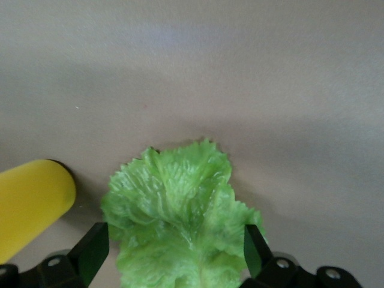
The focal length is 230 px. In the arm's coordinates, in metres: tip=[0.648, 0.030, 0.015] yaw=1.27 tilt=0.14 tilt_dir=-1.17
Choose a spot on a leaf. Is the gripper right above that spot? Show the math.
Leaf: pixel (180, 222)
Spot straight below the gripper: (179, 225)
Error right in the image ≈ 0.001 m
Error up in the image ≈ 0.001 m
Image right, in the arm's axes = (cos(yaw), sin(yaw)) = (cos(1.27), sin(1.27)) = (0.296, 0.955)
Image up, in the arm's axes = (-sin(yaw), cos(yaw)) = (-0.955, 0.296)
Move = error right × image right + error up × image up = 0.001 × (0.296, 0.955) + 0.001 × (-0.955, 0.296) = (-0.001, 0.001) m
New position = tip + move = (0.648, 0.030) + (-0.001, 0.001) = (0.647, 0.031) m
Distance to move = √((-0.001)² + 0.001²) = 0.001 m
Lined up (within 0.02 m)? 0.001 < 0.02, so yes
